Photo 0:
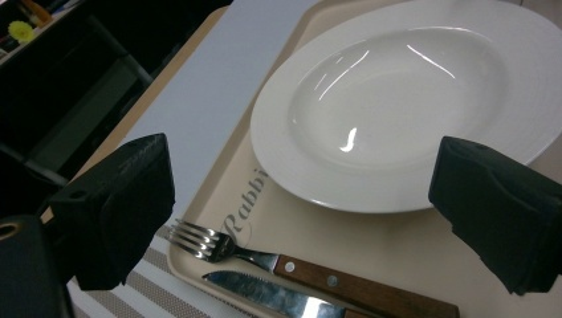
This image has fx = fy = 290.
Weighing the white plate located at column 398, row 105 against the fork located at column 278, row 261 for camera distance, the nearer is the fork.
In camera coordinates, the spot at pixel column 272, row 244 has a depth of 207 mm.
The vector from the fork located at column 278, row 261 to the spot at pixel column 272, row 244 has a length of 28 mm.
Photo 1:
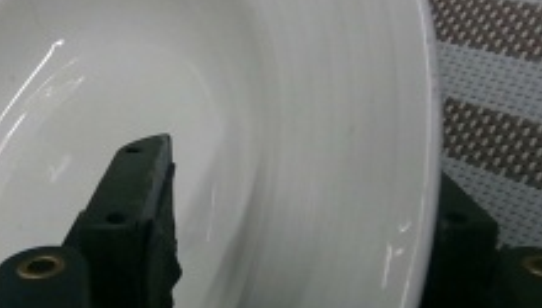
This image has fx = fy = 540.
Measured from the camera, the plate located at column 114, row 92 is 154 mm away.
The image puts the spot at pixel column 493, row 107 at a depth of 106 mm.
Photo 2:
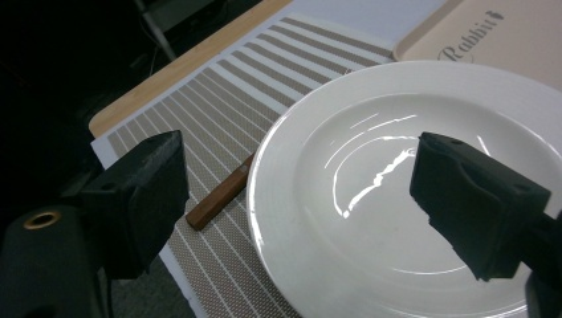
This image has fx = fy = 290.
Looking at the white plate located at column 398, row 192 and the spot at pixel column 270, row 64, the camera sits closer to the white plate located at column 398, row 192.
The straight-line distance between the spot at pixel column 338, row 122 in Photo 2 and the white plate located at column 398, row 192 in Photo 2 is 70 mm.
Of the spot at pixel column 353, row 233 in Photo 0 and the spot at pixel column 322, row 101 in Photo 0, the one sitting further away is the spot at pixel column 322, row 101 in Photo 0.
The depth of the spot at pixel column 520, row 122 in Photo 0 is 161 mm.
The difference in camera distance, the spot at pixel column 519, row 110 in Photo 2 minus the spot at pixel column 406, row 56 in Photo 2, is -102 mm.
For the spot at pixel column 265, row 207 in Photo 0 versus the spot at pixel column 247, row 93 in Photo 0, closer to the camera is the spot at pixel column 265, row 207 in Photo 0.
